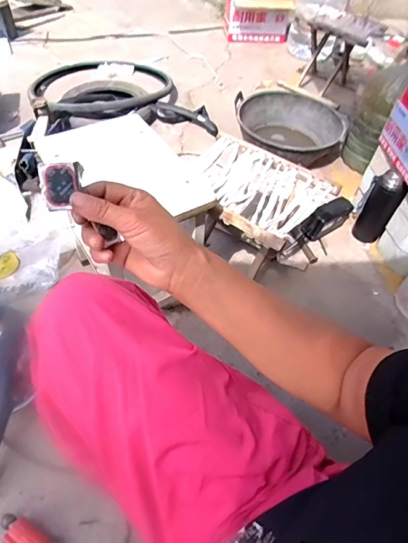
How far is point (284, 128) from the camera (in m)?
1.29
